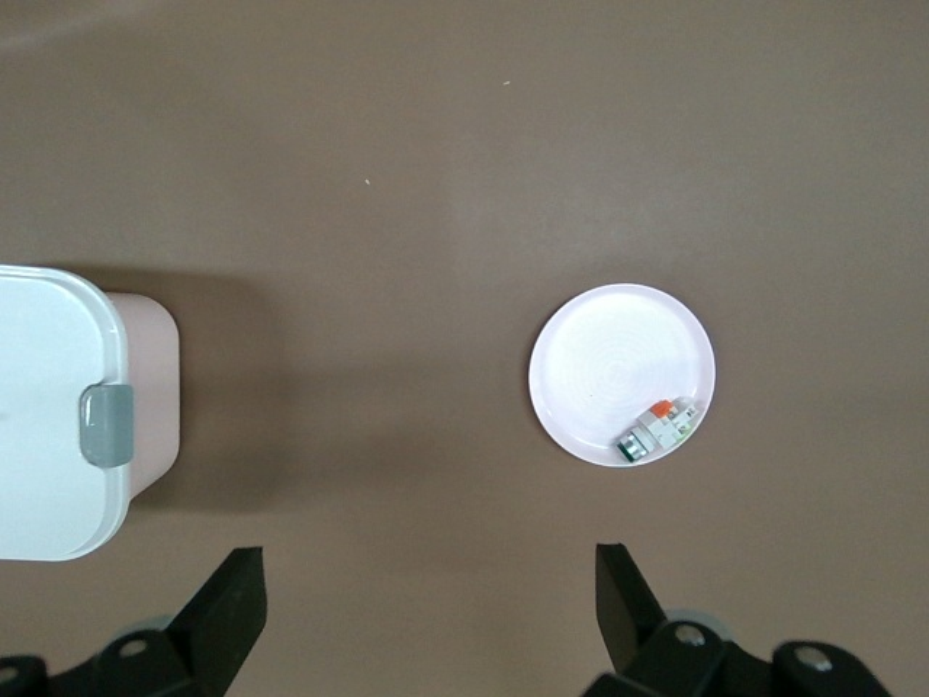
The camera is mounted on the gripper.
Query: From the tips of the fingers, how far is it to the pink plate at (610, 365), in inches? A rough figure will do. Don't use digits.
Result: Seventeen inches
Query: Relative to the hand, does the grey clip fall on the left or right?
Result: Left
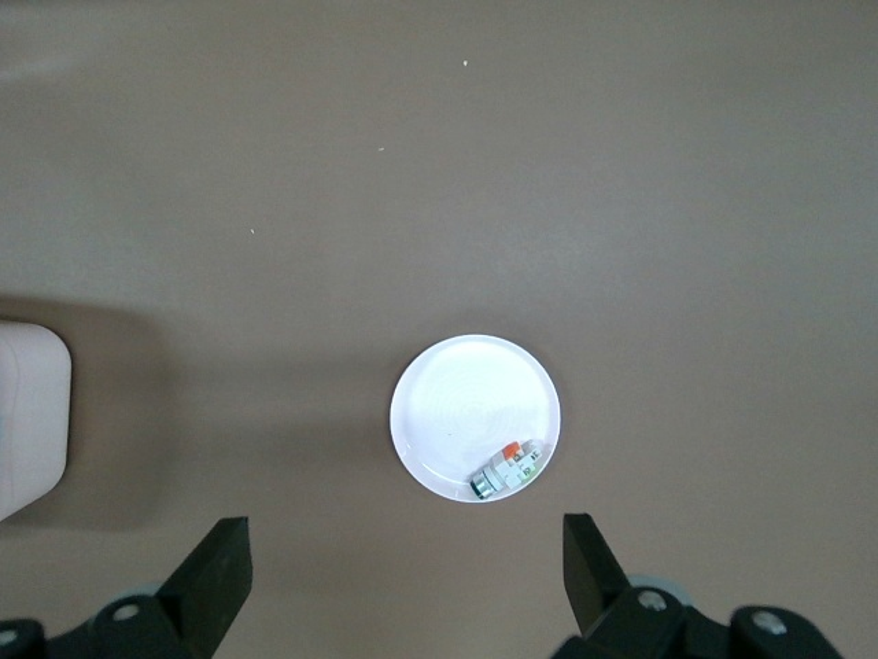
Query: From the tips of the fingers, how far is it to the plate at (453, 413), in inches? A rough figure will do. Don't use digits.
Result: Seventeen inches
